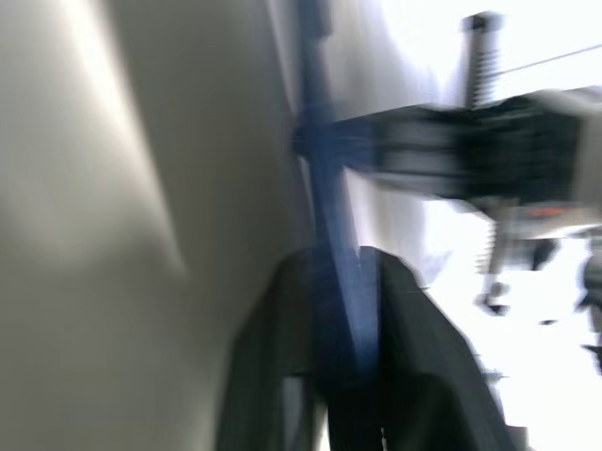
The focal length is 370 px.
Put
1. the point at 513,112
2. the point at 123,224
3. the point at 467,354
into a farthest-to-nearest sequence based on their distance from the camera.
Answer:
the point at 513,112, the point at 123,224, the point at 467,354

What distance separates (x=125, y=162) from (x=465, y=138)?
121 millimetres

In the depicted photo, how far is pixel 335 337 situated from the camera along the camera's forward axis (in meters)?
0.064

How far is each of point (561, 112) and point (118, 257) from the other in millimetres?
144

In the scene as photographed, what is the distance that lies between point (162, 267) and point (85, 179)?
0.026m

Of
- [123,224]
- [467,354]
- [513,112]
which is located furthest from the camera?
[513,112]

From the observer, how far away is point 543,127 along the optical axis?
129 mm

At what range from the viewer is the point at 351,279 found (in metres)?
0.067

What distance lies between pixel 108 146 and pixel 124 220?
17 millimetres

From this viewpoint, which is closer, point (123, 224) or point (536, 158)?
point (123, 224)

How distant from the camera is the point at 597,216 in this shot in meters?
0.131

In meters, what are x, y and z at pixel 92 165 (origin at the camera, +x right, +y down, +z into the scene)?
(-0.045, -0.013, 0.079)

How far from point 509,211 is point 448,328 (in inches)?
3.93

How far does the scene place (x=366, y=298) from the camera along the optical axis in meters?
0.068

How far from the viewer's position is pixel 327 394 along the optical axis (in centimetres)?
6.3

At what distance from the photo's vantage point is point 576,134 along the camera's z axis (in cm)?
12.5

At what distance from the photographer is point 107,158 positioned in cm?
8.2

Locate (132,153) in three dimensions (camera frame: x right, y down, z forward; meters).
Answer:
(-0.040, -0.017, 0.087)

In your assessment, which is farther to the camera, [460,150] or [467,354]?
[460,150]

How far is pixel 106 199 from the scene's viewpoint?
0.266 ft

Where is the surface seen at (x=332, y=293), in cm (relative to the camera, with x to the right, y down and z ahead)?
(0.6, 1.2, 6.8)

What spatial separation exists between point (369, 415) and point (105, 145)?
7.7 cm
